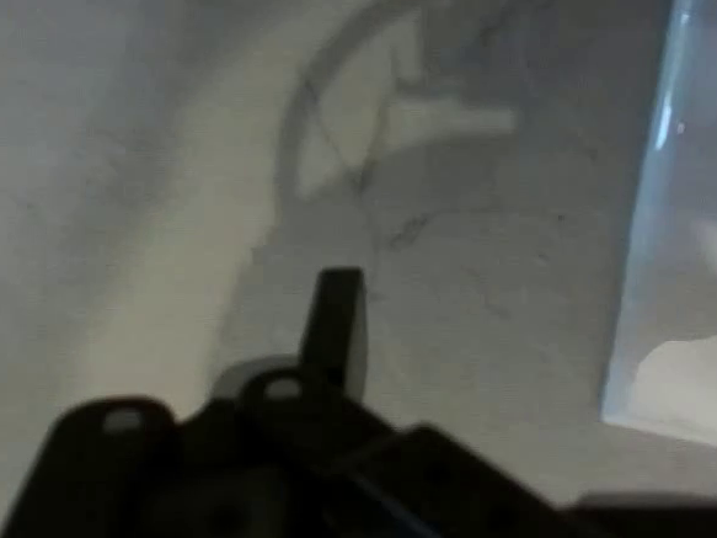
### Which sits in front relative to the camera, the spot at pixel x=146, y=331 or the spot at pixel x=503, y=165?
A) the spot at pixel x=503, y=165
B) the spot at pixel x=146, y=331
A

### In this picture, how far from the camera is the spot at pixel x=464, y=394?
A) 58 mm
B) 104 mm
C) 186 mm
C

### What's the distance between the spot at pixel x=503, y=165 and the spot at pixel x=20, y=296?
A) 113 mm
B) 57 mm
A

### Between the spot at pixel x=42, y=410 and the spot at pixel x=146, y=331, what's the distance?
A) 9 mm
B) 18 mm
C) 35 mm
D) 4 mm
C

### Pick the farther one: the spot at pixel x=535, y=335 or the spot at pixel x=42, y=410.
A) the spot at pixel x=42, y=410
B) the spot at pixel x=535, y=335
A

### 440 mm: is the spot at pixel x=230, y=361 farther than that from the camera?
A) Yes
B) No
B

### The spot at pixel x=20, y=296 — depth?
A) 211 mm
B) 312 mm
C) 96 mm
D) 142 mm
A

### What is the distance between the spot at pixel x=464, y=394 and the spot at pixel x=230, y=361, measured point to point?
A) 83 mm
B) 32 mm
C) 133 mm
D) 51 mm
D

